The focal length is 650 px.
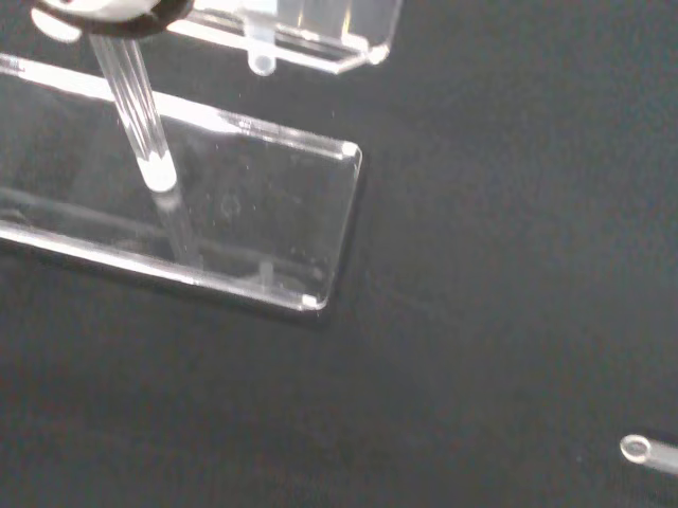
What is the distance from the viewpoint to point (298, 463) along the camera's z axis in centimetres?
30.3

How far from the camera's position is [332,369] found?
1.053 ft

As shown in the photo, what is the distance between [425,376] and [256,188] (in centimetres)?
13.4

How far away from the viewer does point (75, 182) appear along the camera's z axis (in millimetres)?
342

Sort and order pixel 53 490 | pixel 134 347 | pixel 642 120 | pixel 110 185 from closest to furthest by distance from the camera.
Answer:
pixel 53 490, pixel 134 347, pixel 110 185, pixel 642 120

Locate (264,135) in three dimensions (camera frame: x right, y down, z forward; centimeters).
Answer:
(-4.4, -6.7, 36.5)

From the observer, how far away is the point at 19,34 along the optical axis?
37.3 cm

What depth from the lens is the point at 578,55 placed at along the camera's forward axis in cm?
41.0

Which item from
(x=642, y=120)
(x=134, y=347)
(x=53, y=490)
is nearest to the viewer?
(x=53, y=490)

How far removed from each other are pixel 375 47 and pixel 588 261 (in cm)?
23.9

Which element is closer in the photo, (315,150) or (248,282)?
(248,282)

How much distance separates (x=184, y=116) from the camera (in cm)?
36.4

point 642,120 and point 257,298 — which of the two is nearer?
point 257,298

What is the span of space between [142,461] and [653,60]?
0.380 metres

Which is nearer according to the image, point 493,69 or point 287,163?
point 287,163

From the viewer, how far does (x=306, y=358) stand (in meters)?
0.322

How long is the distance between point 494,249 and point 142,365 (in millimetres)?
192

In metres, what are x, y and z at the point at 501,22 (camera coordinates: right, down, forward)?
(0.101, -0.148, 0.414)

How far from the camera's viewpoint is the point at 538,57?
406 mm

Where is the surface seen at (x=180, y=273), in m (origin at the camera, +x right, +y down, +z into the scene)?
(-0.082, 0.009, 0.330)

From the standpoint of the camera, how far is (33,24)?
0.376m

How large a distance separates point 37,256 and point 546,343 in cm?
26.2

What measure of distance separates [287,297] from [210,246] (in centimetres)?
4.9
